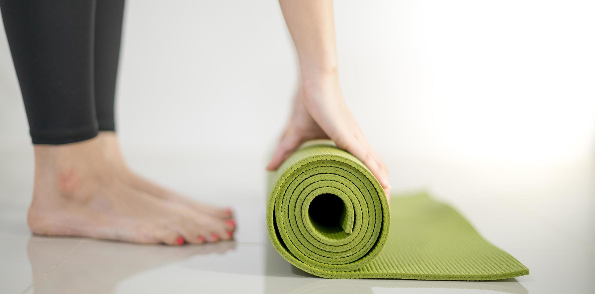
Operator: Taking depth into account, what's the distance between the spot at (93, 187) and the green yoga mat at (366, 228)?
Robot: approx. 32.3 cm
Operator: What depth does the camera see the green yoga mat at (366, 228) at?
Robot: approx. 73.0 cm
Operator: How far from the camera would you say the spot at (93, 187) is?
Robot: approx. 85.4 cm
